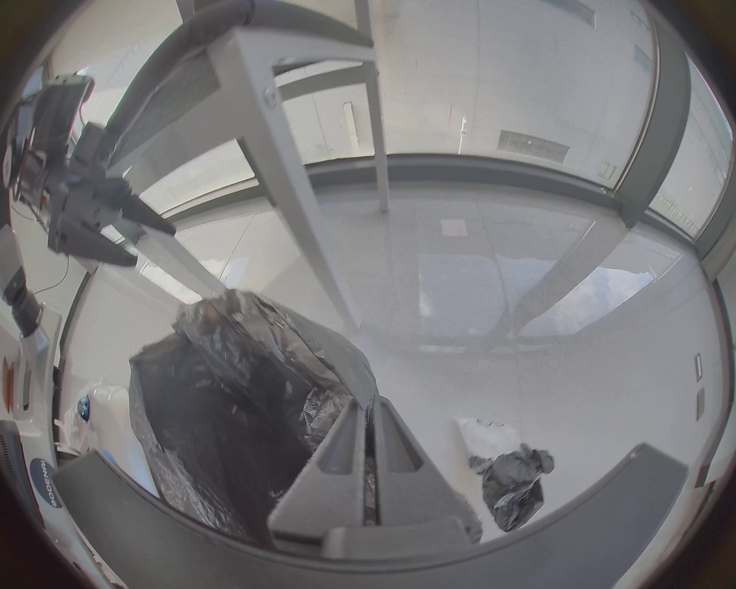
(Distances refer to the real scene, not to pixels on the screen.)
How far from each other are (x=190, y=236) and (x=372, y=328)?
958mm

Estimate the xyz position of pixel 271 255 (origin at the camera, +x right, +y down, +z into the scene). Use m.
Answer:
(-0.294, -0.121, 0.568)

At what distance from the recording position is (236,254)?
595 millimetres

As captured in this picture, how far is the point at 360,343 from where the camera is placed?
0.390 meters

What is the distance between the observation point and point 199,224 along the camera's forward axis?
74.9 cm

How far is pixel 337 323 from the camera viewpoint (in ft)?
1.401

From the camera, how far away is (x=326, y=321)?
429 millimetres

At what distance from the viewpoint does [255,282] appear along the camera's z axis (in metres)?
0.519

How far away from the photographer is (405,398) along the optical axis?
314mm

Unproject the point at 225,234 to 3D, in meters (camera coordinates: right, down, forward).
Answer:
(-0.562, -0.242, 0.668)

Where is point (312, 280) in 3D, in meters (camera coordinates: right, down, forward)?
(-0.139, -0.037, 0.500)

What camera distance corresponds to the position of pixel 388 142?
55.3 centimetres

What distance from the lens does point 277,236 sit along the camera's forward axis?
612 millimetres
